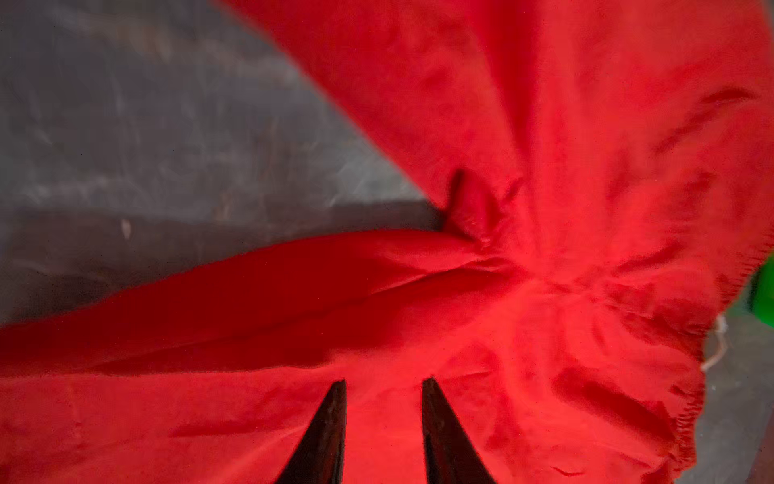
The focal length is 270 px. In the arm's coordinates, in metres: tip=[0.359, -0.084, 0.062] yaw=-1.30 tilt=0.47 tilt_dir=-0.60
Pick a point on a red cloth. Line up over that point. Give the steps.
Red cloth: at (579, 123)
Going straight down, the gripper lands at: (343, 325)
Offset right in the picture ≈ 0.113 m
Offset up in the picture ≈ 0.097 m
Picture right, in the arm's axes = (cos(yaw), sin(yaw)) = (cos(-1.30), sin(-1.30)) = (0.267, -0.964)
Picture up, in the arm's axes = (-sin(yaw), cos(yaw)) = (0.964, 0.267)
Move = offset right × picture right + offset up × picture up = 0.113 × (0.267, -0.964) + 0.097 × (0.964, 0.267) = (0.124, -0.083) m
Goal = tip + move = (0.359, -0.084) + (0.124, -0.083) = (0.483, -0.167) m
Length of the move = √(0.124² + (-0.083)²) = 0.149 m
Already lined up (within 0.02 m)? 0.149 ≥ 0.02, so no
